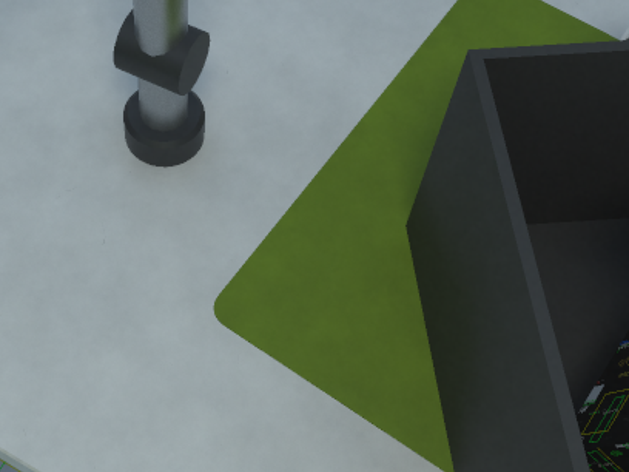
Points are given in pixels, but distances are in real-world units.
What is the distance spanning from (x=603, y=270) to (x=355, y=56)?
0.284 metres

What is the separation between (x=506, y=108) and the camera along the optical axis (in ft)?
2.440

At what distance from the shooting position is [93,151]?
891 mm

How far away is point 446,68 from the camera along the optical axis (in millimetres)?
970

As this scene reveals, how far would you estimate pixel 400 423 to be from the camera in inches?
31.42

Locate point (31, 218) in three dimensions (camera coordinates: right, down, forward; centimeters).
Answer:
(-23.1, -1.5, 85.3)

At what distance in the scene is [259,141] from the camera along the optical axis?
91.3 cm

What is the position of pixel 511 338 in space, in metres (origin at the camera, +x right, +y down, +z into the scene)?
(0.115, 0.061, 0.645)

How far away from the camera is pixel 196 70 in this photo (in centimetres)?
81.6

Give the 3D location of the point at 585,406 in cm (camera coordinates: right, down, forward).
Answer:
(17.8, 11.3, 72.9)

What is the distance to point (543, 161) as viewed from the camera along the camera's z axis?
810mm

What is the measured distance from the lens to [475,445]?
2.388 feet

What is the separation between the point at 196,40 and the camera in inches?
30.96
